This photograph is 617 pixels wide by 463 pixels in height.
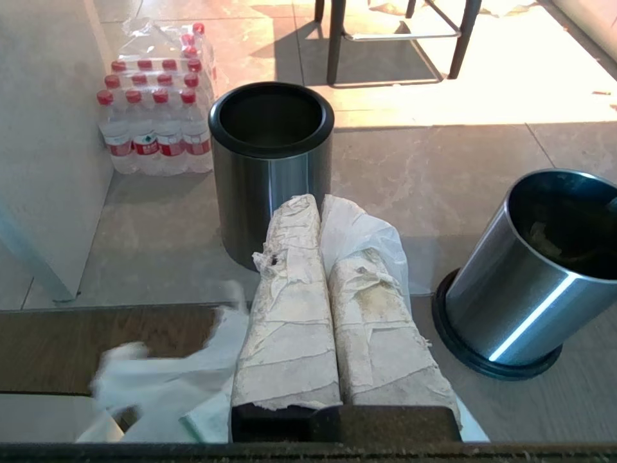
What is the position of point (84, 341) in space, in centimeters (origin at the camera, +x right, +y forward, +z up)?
(-42.5, 75.6, -20.8)

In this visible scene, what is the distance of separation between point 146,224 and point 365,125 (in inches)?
26.01

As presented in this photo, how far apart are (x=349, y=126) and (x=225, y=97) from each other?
0.537 meters

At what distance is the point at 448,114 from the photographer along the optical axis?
125.0 centimetres

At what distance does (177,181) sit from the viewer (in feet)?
3.357

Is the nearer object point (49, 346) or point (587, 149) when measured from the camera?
point (49, 346)

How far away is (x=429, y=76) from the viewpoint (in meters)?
1.376

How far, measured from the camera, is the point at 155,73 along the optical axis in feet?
3.140

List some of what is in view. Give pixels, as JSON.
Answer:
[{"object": "trash bag", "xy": [172, 379]}]

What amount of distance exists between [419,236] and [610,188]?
1.247 feet

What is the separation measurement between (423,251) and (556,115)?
0.707 metres

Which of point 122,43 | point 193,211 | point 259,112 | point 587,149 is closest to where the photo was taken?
point 259,112

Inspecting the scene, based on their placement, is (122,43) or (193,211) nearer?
(193,211)

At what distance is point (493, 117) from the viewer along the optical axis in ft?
4.095

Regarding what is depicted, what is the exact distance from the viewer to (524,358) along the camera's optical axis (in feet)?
2.382

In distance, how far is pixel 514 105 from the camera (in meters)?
1.291

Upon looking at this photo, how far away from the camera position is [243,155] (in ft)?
2.063

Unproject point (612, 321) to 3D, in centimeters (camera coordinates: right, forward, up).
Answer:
(60.1, 85.8, -17.8)
